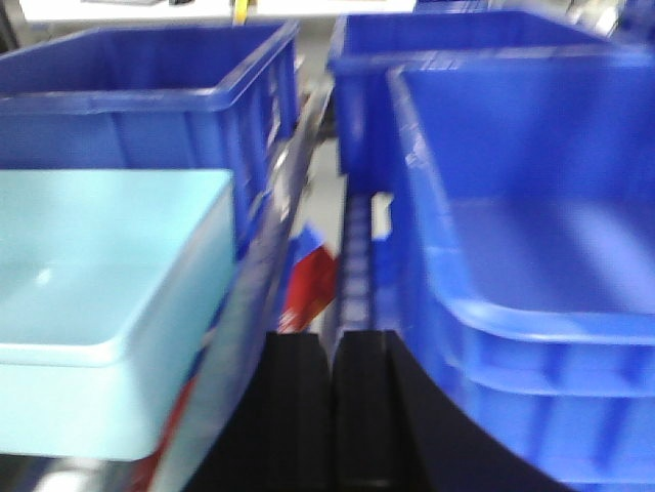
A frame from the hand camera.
The distance between the lens and the dark blue crate @ (532, 247) is 20.0 in.
The distance between the lens and the spot at (58, 236) is 19.2 in.
The distance between the lens and the bin @ (144, 114) is 17.3 in.
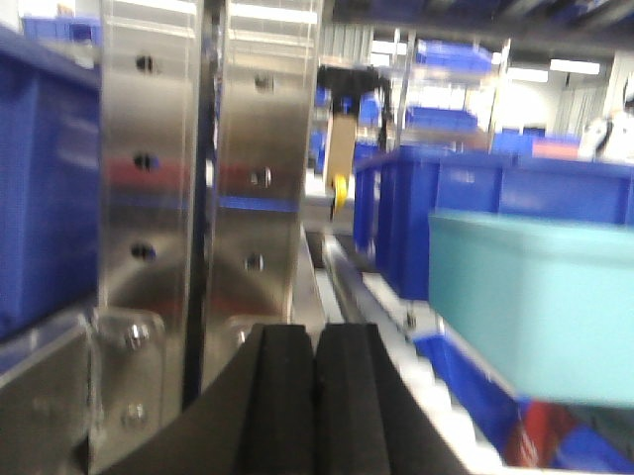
The distance between the lens and the spot at (333, 379) is 3.6 in.
The distance between the lens and the blue bin @ (401, 213) is 21.9 in.
The distance between the lens and the steel upright post @ (238, 193) is 10.5 in.
